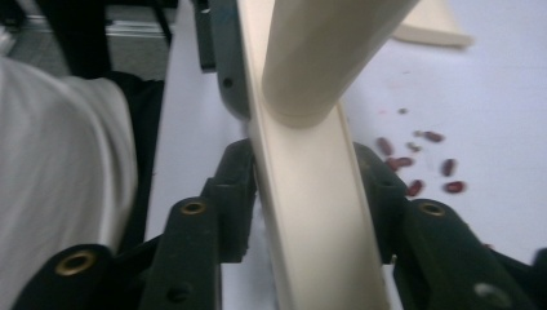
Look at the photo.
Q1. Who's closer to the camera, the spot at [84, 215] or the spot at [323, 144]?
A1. The spot at [323, 144]

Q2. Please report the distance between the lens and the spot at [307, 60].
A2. Around 68 mm

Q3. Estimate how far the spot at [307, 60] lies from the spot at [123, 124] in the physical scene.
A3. Around 219 mm

